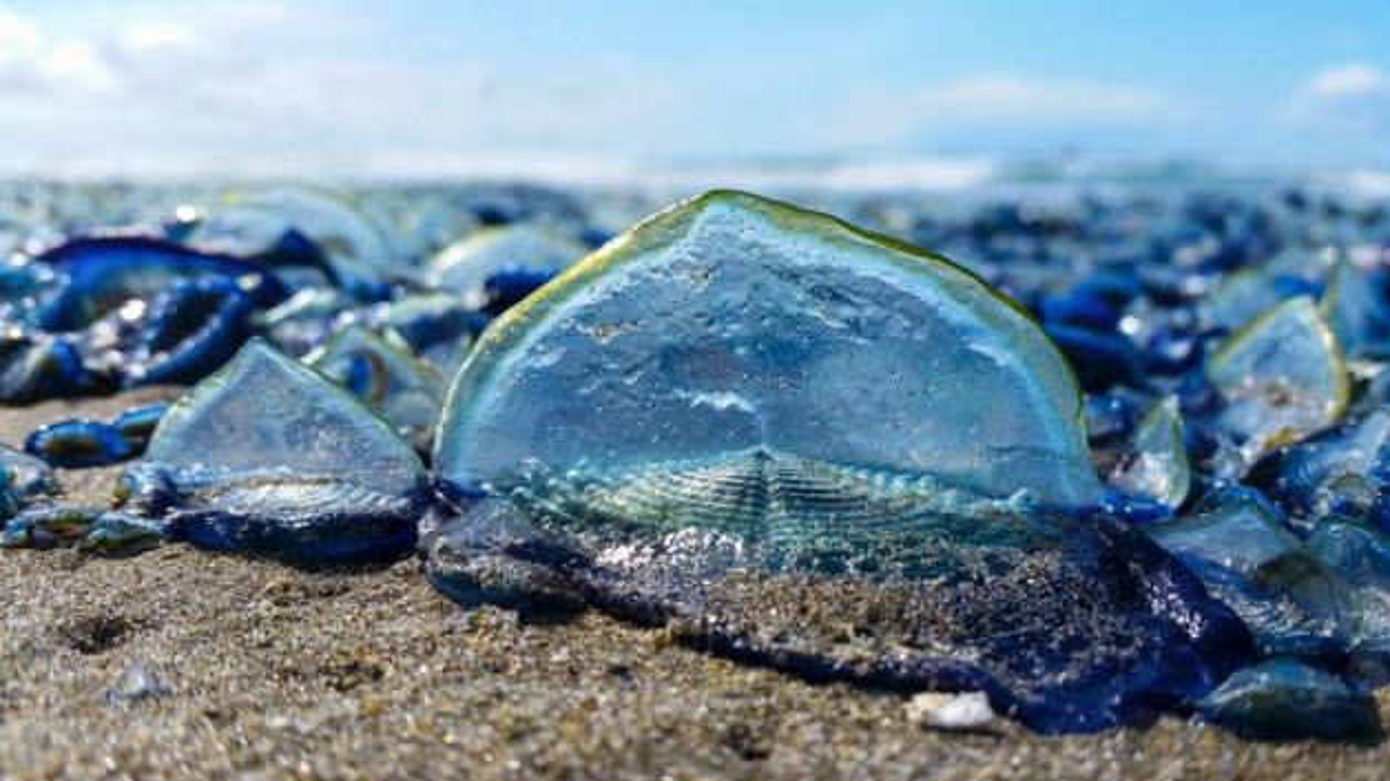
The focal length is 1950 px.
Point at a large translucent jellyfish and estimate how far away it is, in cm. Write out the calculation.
Pixel: (815, 472)
Edges: (470, 359), (1247, 638)
Size in the image = sqrt((1247 - 470)**2 + (638 - 359)**2) = 826 px
Actual size ~ 6.3 cm
Depth = focal length * actual size / size in the image = 1950 * 6.3 / 826 = 14.9 cm
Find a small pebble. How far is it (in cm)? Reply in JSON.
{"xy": [952, 711], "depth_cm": 12.7}
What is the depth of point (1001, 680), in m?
0.131
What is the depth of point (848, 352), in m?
0.149
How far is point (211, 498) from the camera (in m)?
0.163
